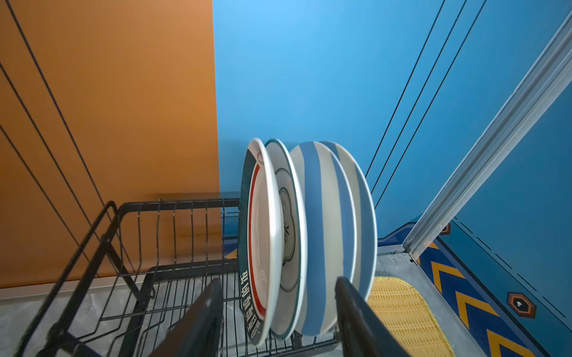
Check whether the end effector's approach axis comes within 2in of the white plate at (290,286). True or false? False.
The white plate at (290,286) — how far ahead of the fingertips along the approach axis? Close to 49mm.
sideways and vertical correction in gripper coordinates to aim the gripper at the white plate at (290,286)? Move the gripper 8mm right and 67mm down.
